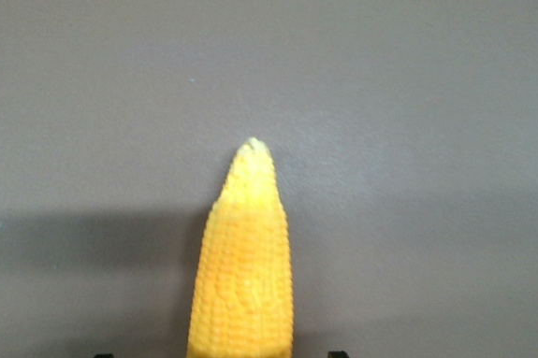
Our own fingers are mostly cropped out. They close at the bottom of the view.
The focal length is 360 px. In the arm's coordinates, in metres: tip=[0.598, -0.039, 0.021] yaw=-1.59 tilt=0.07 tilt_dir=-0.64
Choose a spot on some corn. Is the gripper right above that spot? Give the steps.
Corn: at (239, 357)
Spot straight below the gripper: (222, 357)
Error right in the picture ≈ 0.007 m
Error up in the picture ≈ 0.007 m
Picture right, in the arm's axes = (cos(yaw), sin(yaw)) = (cos(-1.59), sin(-1.59)) = (-0.019, -1.000)
Picture up, in the arm's axes = (-sin(yaw), cos(yaw)) = (1.000, -0.019)
Move = error right × picture right + error up × picture up = 0.007 × (-0.019, -1.000) + 0.007 × (1.000, -0.019) = (0.007, -0.007) m
New position = tip + move = (0.598, -0.039) + (0.007, -0.007) = (0.605, -0.046) m
Distance to move = √(0.007² + (-0.007)²) = 0.010 m
Lined up (within 0.02 m)? 0.010 < 0.02, so yes
